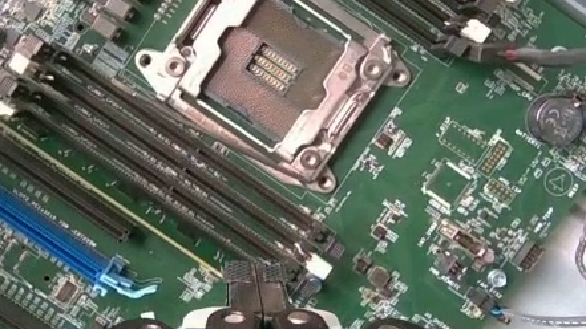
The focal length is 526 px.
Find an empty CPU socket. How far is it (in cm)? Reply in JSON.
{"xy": [269, 69], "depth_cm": 22.4}
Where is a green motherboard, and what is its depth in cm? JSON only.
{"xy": [428, 174], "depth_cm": 22.7}
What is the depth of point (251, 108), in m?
0.225
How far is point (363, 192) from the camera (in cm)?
22.8
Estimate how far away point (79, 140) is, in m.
0.227
